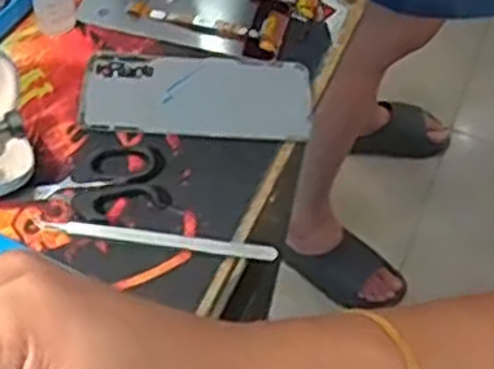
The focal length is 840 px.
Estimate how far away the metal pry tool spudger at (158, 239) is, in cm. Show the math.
Endpoints: (36, 225), (278, 256)
Real size: about 14.8 cm
Size in pixels = sqrt((278 - 36)^2 + (256 - 225)^2) = 244 px
Depth = focal length * real size / size in pixels = 840 * 14.8 / 244 = 51.0 cm
